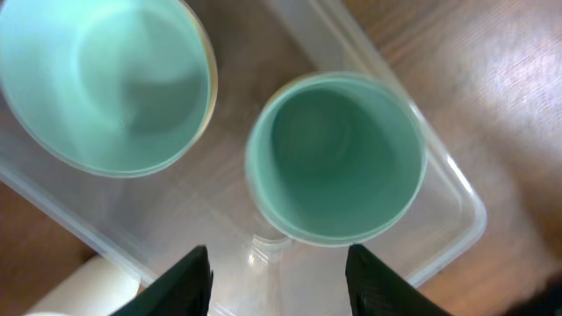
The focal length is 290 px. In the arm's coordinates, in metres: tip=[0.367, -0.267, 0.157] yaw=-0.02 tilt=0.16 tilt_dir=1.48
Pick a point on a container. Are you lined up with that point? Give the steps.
Container: pixel (143, 219)
Going straight down, the gripper lands at: (279, 146)
Error right in the image ≈ -0.131 m
Error up in the image ≈ -0.077 m
Image right, in the arm's axes = (cos(yaw), sin(yaw)) = (cos(-0.02), sin(-0.02)) = (1.000, -0.020)
Image up, in the arm's axes = (-sin(yaw), cos(yaw)) = (0.020, 1.000)
Move = error right × image right + error up × image up = -0.131 × (1.000, -0.020) + (-0.077) × (0.020, 1.000) = (-0.133, -0.074) m
Goal = tip + move = (0.367, -0.267) + (-0.133, -0.074) = (0.234, -0.341) m
Distance to move = √((-0.133)² + (-0.074)²) = 0.152 m
Lined up (within 0.02 m)? 0.152 ≥ 0.02, so no
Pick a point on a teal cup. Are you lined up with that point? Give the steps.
Teal cup: pixel (336, 148)
Going straight down, the gripper lands at: (279, 146)
Error right in the image ≈ 0.047 m
Error up in the image ≈ 0.000 m
Image right, in the arm's axes = (cos(yaw), sin(yaw)) = (cos(-0.02), sin(-0.02)) = (1.000, -0.020)
Image up, in the arm's axes = (-sin(yaw), cos(yaw)) = (0.020, 1.000)
Move = error right × image right + error up × image up = 0.047 × (1.000, -0.020) + 0.000 × (0.020, 1.000) = (0.047, -0.001) m
Goal = tip + move = (0.367, -0.267) + (0.047, -0.001) = (0.414, -0.268) m
Distance to move = √(0.047² + (-0.001)²) = 0.047 m
Lined up (within 0.02 m)? 0.047 ≥ 0.02, so no
